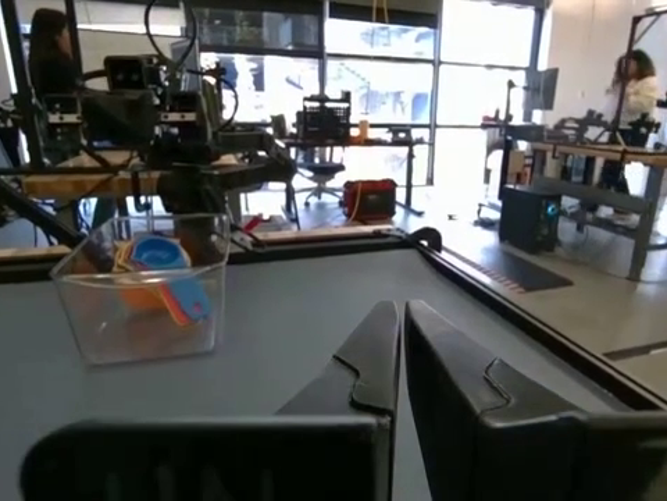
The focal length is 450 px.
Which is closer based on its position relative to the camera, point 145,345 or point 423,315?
point 423,315

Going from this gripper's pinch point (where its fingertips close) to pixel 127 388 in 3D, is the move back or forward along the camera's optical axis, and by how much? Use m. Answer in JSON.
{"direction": "forward", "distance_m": 0.304}

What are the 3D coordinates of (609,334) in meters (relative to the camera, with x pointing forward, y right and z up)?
(2.221, 1.426, -0.435)

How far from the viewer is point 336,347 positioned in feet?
1.584

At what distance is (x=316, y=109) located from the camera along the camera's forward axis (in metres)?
3.698

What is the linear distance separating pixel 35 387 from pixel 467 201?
4.468 metres

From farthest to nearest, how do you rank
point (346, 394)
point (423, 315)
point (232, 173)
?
1. point (232, 173)
2. point (423, 315)
3. point (346, 394)

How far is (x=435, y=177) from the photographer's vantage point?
15.359ft

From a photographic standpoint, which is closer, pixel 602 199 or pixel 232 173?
pixel 232 173

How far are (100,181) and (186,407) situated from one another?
4.723 feet

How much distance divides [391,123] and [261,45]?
141.5 cm

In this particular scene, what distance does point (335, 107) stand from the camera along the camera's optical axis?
12.202 ft

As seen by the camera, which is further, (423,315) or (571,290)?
(571,290)

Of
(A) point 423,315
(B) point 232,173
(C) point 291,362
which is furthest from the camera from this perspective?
(B) point 232,173

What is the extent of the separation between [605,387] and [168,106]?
1.861 ft

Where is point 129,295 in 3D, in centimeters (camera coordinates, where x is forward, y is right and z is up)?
(44.3, -19.2, -4.3)

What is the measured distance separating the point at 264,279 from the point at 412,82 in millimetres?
4270

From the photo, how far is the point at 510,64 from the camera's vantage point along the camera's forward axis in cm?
453.4

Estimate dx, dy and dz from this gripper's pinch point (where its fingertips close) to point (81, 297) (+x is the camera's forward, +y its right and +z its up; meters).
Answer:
(0.324, -0.250, -0.024)

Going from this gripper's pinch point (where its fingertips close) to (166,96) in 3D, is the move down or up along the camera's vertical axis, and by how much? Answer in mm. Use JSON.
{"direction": "up", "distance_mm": 208}

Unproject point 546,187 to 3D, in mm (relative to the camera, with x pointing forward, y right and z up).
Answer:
(3550, 1736, 515)

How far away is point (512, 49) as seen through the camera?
4490 millimetres

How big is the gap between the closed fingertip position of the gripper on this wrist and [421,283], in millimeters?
560

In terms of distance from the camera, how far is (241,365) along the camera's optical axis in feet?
1.469

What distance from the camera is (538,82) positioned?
12.710 ft

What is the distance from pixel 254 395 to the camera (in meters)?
0.400
